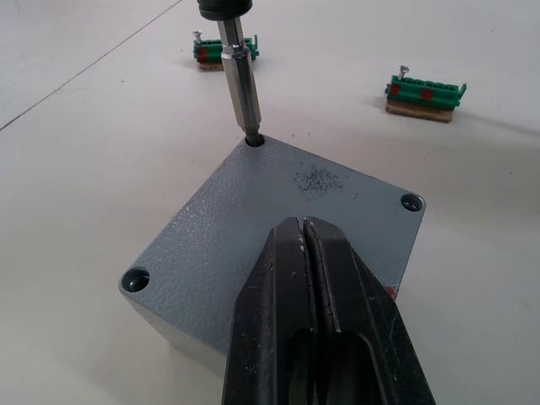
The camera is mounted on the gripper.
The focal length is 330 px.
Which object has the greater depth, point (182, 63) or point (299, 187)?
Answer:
Point (182, 63).
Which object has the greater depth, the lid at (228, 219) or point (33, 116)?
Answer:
Point (33, 116).
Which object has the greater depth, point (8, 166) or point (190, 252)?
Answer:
Point (8, 166).
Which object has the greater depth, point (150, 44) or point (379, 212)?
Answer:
Point (150, 44).
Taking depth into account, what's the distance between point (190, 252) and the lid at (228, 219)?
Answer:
roughly 0.016 m
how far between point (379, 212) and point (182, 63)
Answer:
They're about 0.211 m apart.
